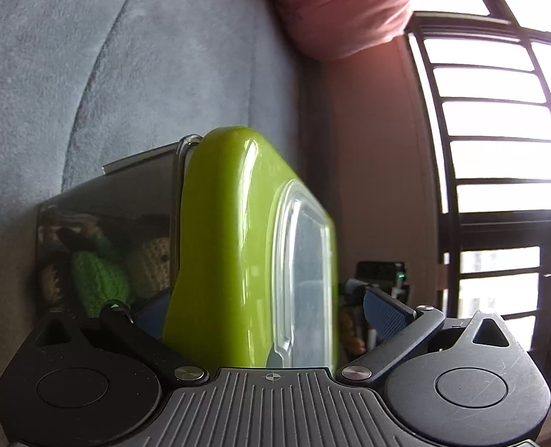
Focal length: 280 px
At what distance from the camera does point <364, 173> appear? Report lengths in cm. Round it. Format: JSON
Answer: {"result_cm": 70}
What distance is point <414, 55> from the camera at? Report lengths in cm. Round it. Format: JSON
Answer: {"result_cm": 69}
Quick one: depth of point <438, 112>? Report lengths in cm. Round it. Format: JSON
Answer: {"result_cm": 67}
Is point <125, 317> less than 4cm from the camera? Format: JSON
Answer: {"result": false}
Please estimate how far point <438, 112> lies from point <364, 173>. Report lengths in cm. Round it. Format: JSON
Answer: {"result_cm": 30}
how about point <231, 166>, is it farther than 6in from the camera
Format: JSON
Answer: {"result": false}
